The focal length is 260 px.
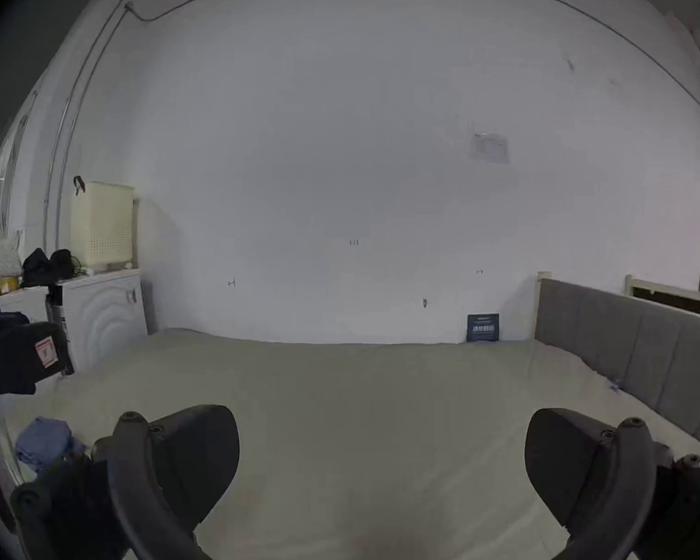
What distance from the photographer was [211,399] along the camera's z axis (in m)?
0.663

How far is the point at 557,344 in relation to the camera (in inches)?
33.45

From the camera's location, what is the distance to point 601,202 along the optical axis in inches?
40.27

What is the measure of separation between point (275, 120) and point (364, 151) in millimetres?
501

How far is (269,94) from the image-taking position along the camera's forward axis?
114.4 cm

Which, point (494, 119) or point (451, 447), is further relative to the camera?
point (494, 119)

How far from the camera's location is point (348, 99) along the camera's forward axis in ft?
3.666

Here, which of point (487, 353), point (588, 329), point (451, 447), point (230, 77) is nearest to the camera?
point (451, 447)

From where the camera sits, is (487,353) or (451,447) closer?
(451,447)

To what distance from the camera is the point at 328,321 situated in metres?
1.249

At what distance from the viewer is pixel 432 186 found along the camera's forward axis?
1.136 meters

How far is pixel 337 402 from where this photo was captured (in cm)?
69.4

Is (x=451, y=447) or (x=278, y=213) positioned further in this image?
(x=278, y=213)

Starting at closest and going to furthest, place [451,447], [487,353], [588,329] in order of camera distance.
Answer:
[451,447], [588,329], [487,353]

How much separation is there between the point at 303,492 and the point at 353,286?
3.031 feet

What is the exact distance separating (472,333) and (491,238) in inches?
18.85

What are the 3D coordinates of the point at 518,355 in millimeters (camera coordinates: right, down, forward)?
(675, 311, 883)

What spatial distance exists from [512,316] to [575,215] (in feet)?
2.284

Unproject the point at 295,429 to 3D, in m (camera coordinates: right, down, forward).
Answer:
(-0.142, 0.359, 0.568)

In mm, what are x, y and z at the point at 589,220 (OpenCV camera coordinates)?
(1353, -355, 1050)

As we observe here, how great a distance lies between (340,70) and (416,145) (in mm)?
593

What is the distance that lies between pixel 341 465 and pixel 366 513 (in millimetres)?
128

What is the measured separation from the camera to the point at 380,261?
3.932ft
